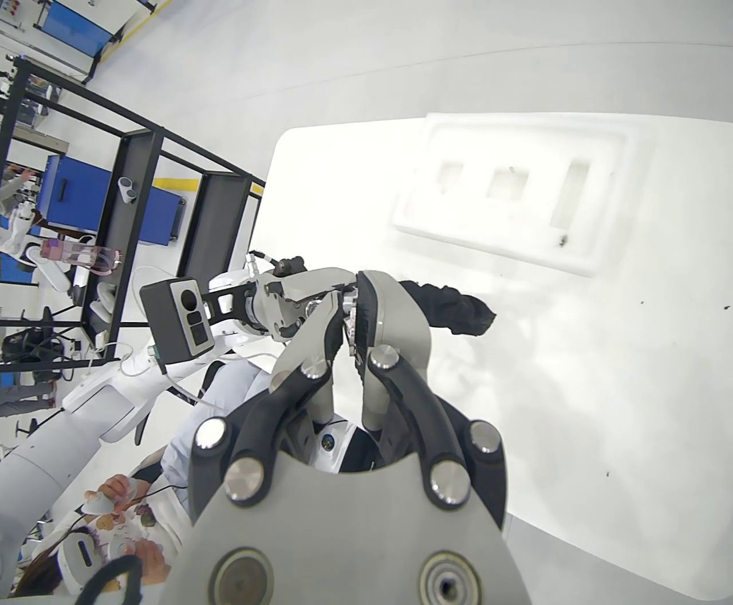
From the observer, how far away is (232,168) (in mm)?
1061

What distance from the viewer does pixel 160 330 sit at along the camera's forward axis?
217mm

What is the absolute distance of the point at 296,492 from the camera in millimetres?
57

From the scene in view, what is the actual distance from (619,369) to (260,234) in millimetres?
760

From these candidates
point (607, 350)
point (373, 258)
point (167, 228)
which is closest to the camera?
point (607, 350)

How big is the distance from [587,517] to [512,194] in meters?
0.466

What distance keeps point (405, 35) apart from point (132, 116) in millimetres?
1375

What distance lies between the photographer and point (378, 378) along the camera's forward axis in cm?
8.3

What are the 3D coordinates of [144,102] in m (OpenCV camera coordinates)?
(-2.571, -2.306, 3.150)

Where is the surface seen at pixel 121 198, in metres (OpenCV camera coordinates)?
(-0.848, -0.337, 0.956)

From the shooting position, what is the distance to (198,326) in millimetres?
233

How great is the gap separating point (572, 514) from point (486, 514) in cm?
47.8

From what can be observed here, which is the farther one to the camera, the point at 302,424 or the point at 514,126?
the point at 514,126

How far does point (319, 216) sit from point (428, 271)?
0.945ft

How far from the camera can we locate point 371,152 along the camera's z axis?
1.873 ft

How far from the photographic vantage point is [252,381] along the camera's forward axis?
84.0 cm

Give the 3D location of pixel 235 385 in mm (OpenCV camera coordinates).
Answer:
(-370, 291, 835)

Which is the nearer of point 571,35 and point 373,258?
point 373,258

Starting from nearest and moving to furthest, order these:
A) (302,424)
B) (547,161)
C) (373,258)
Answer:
(302,424) < (547,161) < (373,258)

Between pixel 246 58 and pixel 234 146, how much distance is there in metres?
0.808

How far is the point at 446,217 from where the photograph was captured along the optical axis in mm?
442

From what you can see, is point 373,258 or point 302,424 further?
point 373,258

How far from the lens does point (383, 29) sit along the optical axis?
143.2cm
